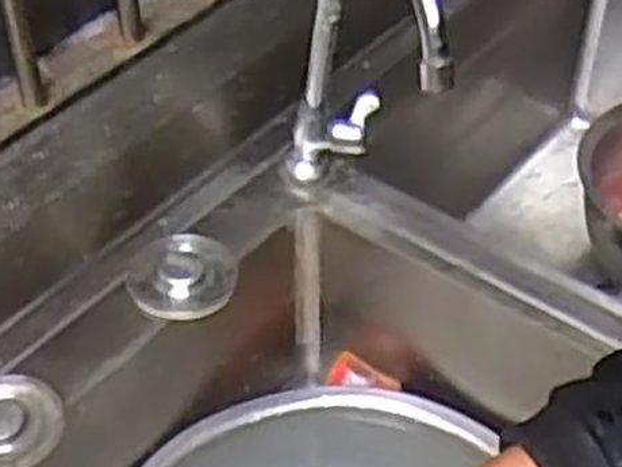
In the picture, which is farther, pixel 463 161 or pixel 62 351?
pixel 463 161

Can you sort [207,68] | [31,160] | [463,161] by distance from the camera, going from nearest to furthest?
[31,160] → [207,68] → [463,161]

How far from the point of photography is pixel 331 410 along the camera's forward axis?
92.3 cm

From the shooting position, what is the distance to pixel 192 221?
88.4 centimetres

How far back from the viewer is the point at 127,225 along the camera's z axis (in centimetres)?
83.5

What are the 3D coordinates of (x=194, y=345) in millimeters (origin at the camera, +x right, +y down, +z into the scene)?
(-99, 96, 893)

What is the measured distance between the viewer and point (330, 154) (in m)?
0.91

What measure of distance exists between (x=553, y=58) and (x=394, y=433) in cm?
51.8

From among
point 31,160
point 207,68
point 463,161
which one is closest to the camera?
point 31,160

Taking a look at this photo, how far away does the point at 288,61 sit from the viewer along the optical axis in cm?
91.7

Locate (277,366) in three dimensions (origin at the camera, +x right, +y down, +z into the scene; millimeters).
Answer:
(-32, 130, 1023)

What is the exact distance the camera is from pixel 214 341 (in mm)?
921

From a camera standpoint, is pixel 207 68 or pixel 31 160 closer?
pixel 31 160

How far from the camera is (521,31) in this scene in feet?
3.76

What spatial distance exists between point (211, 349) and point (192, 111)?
21.3 cm

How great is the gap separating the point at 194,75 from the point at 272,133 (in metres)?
0.14

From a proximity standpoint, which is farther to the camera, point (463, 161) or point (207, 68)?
point (463, 161)

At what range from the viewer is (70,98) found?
0.80 metres

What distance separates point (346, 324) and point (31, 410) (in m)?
0.35

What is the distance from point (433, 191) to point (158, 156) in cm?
40.7

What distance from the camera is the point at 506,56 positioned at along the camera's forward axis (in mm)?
1155

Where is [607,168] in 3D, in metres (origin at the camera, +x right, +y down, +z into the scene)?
(0.326, -0.070, 1.171)

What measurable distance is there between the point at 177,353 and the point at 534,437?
483mm
